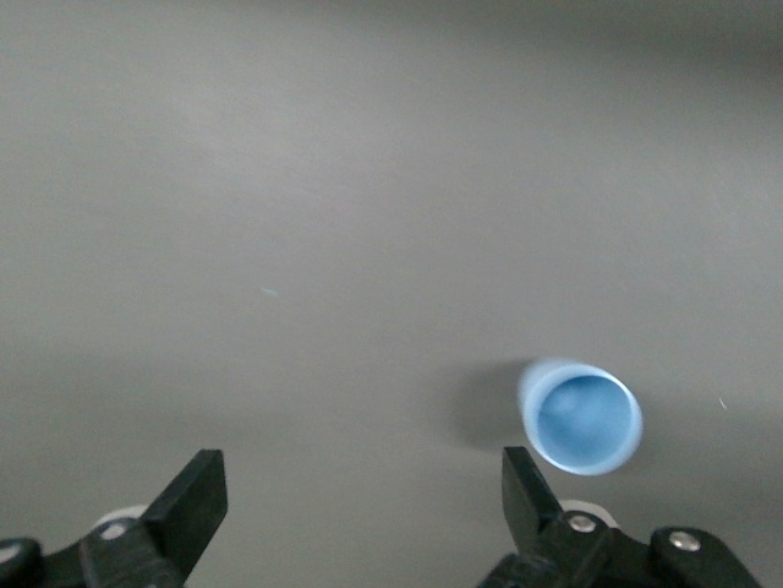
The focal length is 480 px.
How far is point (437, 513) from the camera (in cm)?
46.3
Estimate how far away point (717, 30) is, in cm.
41.7
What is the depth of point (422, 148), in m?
0.447
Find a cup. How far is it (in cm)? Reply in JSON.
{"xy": [580, 413], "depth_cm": 43.3}
